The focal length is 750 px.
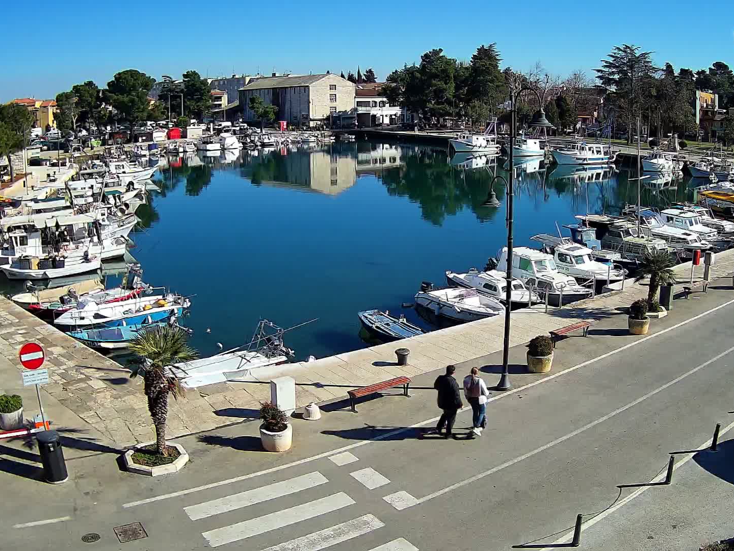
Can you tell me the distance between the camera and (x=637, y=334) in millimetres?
22308

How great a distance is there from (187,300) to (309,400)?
15684mm

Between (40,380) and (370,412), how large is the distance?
673 cm

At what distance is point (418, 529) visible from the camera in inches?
461

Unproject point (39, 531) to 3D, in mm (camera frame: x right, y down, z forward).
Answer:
(-5038, 3936, 11722)

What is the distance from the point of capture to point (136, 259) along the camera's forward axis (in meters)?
46.7

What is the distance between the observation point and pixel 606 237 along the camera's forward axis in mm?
41084

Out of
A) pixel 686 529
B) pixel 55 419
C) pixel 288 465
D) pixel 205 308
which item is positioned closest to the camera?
pixel 686 529

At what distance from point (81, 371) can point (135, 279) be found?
519 inches

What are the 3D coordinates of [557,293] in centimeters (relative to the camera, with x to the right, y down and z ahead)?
(779, 74, 3061)

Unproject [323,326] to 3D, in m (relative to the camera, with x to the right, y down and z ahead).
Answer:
(-1.79, 2.11, 31.45)

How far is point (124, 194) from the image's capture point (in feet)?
214

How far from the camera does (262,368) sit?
65.1 ft

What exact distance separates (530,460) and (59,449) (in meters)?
8.46

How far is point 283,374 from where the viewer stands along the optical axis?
750 inches

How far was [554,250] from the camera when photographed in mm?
35109

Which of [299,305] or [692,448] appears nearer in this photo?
[692,448]

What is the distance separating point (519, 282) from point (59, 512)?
70.6ft

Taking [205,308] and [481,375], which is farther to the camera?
[205,308]

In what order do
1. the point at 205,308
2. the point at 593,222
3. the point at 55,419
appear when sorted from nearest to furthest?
1. the point at 55,419
2. the point at 205,308
3. the point at 593,222

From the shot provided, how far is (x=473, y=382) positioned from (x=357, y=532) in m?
4.36

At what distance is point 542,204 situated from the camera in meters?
71.5
